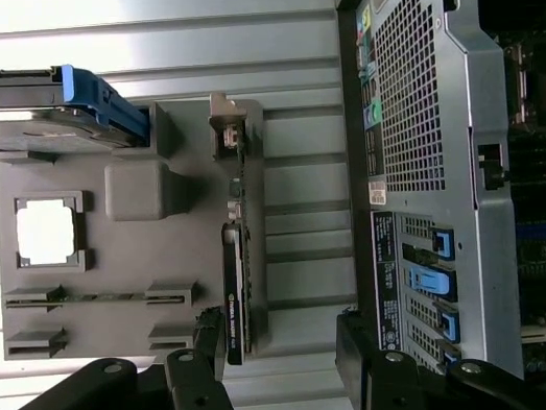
In this photo, of the gpu at [237, 282] and the spot at pixel [74, 306], the more distant one is the spot at pixel [74, 306].
Between the spot at pixel [78, 86] and the spot at pixel [324, 265], the greater distance from the camera belongs to the spot at pixel [324, 265].
Seen from the camera, the tray at [124, 250] lies at a depth of 0.331 metres.
distance from the gpu at [237, 282] to the tray at [124, 250] is roughly 0.120 metres
The range from the camera to the spot at pixel [405, 0] is 0.232 metres.
The spot at pixel [405, 0] and the spot at pixel [205, 152] sit about 0.181 metres from each other.
The scene depth at the spot at pixel [442, 106] is 0.200 metres.
The spot at pixel [205, 152] lies at roughly 0.335 metres from the camera.
